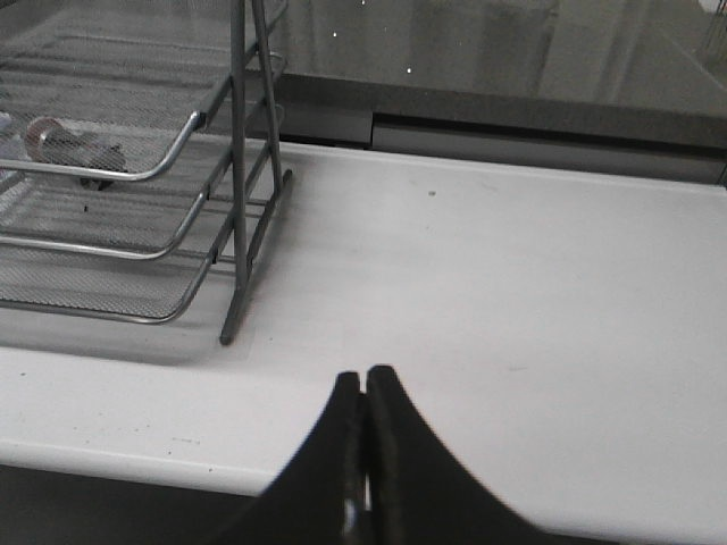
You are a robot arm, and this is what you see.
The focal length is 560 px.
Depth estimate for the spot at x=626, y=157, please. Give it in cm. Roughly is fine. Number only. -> 72
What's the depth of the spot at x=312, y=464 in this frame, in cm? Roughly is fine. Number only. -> 8
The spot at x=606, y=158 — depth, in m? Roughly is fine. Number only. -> 0.72
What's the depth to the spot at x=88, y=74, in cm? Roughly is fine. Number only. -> 49
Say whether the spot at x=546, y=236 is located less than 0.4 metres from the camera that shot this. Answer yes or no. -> no
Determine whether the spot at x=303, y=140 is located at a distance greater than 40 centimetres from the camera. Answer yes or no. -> yes
